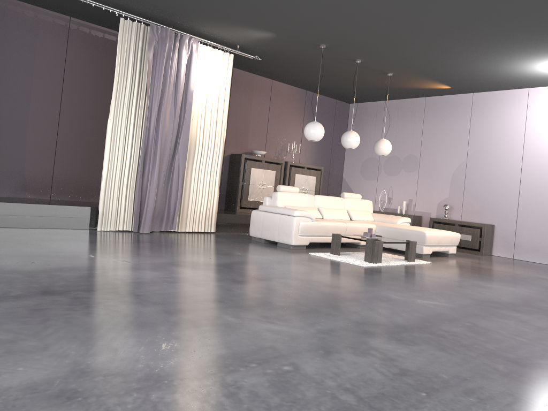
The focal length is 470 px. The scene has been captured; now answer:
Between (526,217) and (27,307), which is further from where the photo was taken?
(526,217)

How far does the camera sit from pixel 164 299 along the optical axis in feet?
9.95

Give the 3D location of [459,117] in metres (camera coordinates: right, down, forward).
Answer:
(3.60, -1.26, 9.21)

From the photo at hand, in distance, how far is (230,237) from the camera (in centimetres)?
703

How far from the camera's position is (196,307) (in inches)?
114

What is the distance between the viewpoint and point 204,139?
7.27 metres

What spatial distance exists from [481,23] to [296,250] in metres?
3.61

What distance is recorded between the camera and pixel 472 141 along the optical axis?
8970mm

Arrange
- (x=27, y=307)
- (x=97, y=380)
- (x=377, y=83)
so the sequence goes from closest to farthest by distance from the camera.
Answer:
1. (x=97, y=380)
2. (x=27, y=307)
3. (x=377, y=83)

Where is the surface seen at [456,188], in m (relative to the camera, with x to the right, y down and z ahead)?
(3.51, 0.12, 9.13)

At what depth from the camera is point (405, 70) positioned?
7.97m

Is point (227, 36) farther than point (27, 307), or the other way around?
point (227, 36)

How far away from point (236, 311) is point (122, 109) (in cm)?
428

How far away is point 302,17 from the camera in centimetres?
607

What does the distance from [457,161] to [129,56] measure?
20.6 ft

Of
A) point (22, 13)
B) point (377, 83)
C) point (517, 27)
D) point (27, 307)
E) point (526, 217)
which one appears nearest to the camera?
point (27, 307)

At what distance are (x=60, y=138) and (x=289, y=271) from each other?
433cm

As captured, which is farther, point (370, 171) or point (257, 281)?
point (370, 171)

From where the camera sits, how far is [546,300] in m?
4.42

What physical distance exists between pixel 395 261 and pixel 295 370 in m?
4.34

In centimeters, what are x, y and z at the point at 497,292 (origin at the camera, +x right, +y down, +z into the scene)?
(216, 107, 457)

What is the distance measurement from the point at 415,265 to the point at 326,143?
5.23 m

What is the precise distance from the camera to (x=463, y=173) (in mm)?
9043
